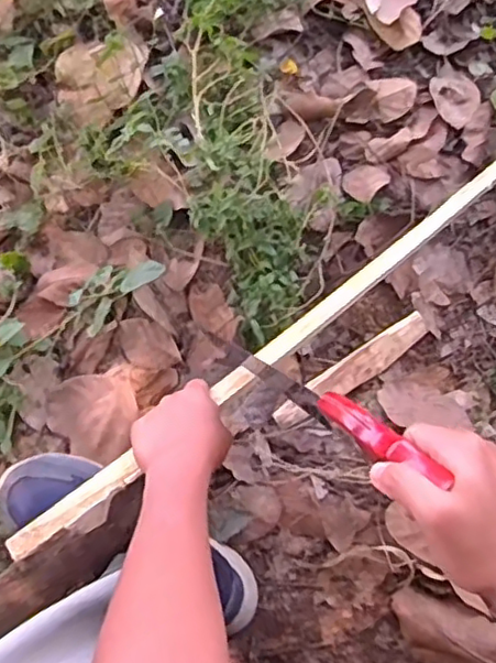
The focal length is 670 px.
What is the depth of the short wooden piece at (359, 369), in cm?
80.9
